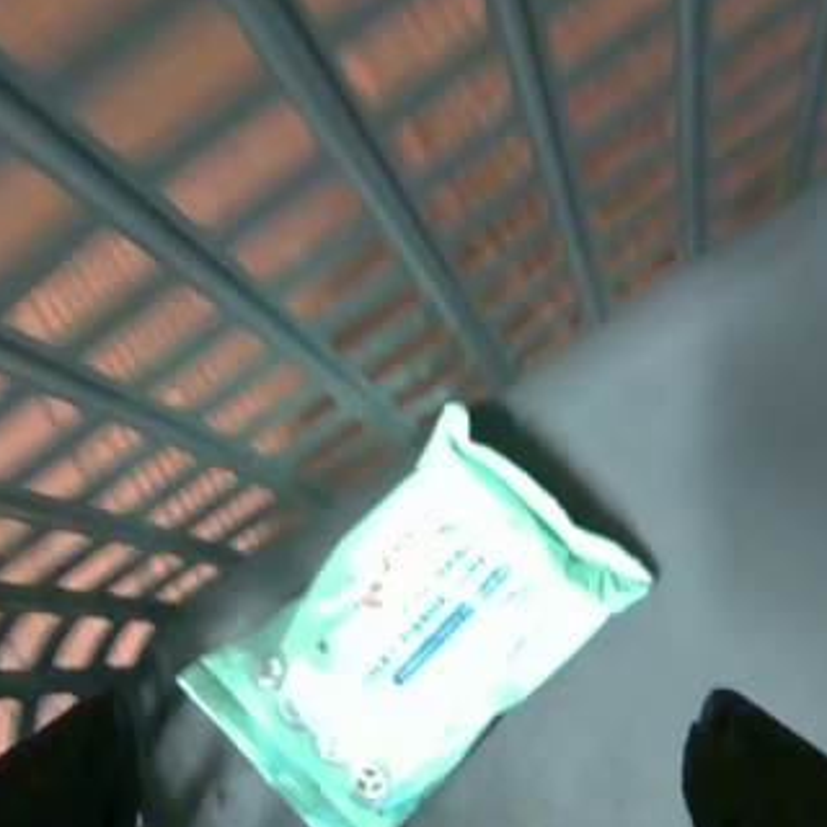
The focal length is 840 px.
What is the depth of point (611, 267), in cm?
24.7
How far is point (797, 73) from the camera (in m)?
0.213
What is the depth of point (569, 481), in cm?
27.6
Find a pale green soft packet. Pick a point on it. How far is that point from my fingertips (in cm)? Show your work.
Where the fingertips would meet: at (400, 735), depth ≈ 9.5 cm
Pale green soft packet: at (417, 629), depth ≈ 25.2 cm
Forward = object depth - fingertip depth = 25.2 - 9.5 = 15.7 cm
Right of the fingertips ≈ 0.4 cm
Down from the fingertips ≈ 2.3 cm
Straight-line distance = √(forward² + right² + down²) = √(15.7² + 0.4² + 2.3²) = 15.9 cm
